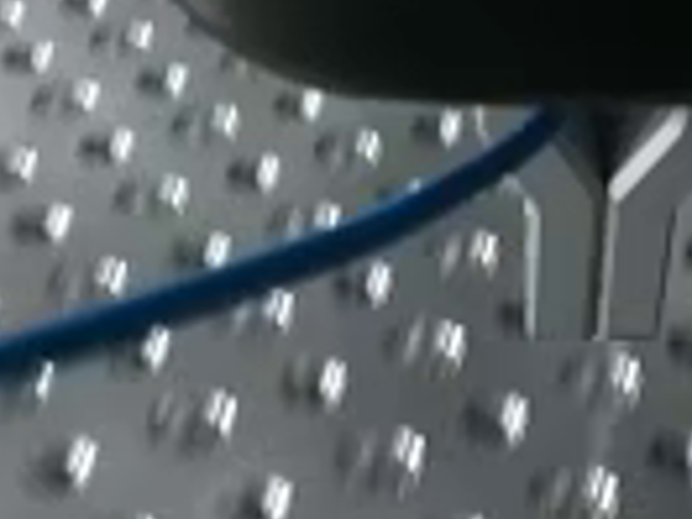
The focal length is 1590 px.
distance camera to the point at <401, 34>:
8.8 centimetres.
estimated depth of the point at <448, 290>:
18.7 centimetres.
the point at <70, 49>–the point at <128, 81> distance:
1.3 centimetres.
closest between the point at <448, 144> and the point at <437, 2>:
The point at <437, 2>.
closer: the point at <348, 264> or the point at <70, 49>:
The point at <348, 264>.
